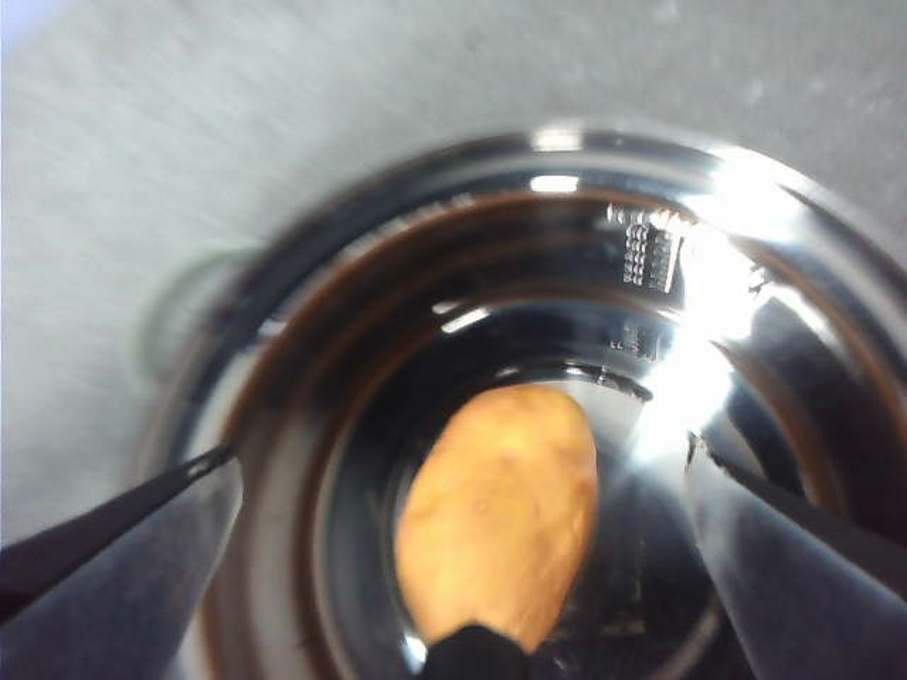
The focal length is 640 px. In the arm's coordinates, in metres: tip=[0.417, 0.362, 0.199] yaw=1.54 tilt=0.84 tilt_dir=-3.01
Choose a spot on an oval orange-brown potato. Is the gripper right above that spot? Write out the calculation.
Oval orange-brown potato: at (499, 513)
Where the gripper would land: (500, 520)
Offset right in the image ~ -0.001 m
Offset up in the image ~ 0.002 m
Image right, in the arm's axes = (cos(yaw), sin(yaw)) = (cos(1.54), sin(1.54)) = (0.031, 1.000)
Image up, in the arm's axes = (-sin(yaw), cos(yaw)) = (-1.000, 0.031)
Move = offset right * image right + offset up * image up = -0.001 * (0.031, 1.000) + 0.002 * (-1.000, 0.031) = (-0.002, -0.001) m
Target = tip + move = (0.417, 0.362) + (-0.002, -0.001) = (0.415, 0.361) m
Length of the move = sqrt((-0.002)**2 + (-0.001)**2) = 0.002 m
Lined up (within 0.02 m)? 0.002 < 0.02, so yes
